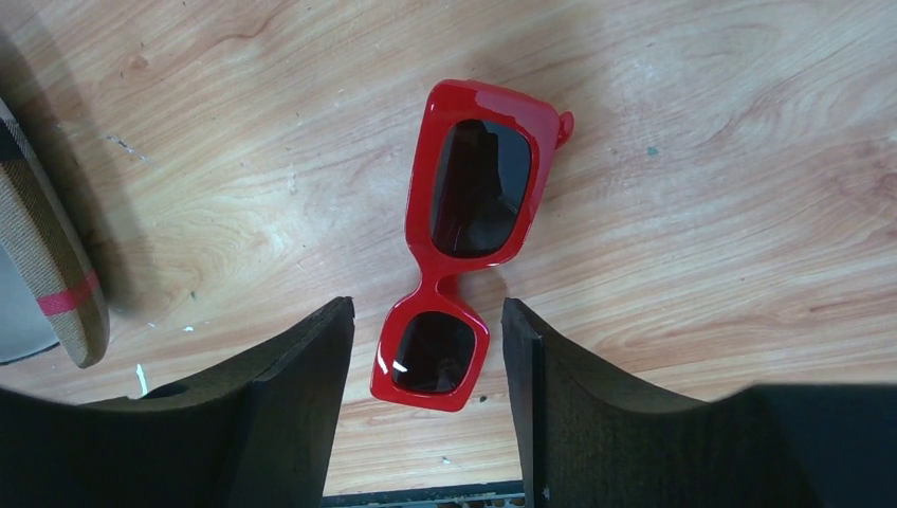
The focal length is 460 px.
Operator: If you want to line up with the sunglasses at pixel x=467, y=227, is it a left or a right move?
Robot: right
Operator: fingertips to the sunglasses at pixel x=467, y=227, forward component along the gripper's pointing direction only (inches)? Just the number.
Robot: 1.0
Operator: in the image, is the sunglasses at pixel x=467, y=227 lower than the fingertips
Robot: no
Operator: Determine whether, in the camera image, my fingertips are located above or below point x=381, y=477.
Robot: above
